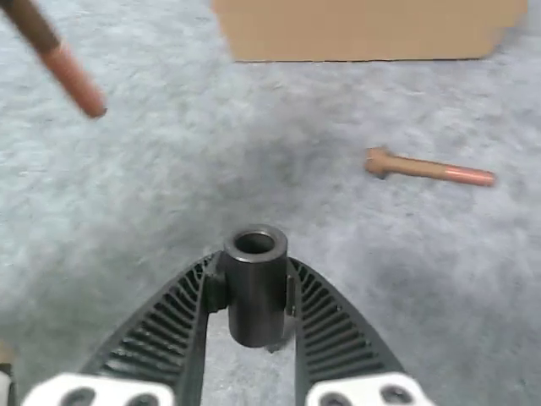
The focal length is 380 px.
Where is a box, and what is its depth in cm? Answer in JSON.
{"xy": [264, 30], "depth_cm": 26.5}
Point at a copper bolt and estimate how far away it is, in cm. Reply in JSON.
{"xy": [382, 164], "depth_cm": 23.1}
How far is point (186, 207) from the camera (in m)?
0.250
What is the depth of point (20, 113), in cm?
30.0
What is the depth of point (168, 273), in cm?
23.3
